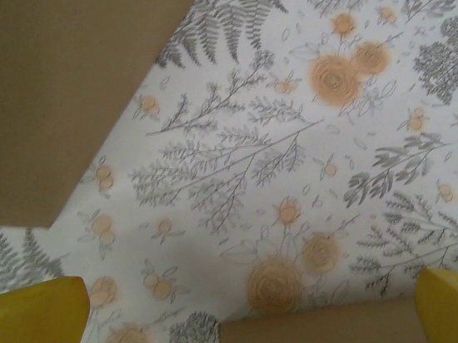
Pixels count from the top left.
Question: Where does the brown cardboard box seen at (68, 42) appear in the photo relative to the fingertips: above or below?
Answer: above

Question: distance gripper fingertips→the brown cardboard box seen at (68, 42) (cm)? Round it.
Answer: 13 cm

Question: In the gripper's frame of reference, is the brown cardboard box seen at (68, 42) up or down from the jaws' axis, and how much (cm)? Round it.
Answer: up by 6 cm

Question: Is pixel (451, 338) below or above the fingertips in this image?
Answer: below

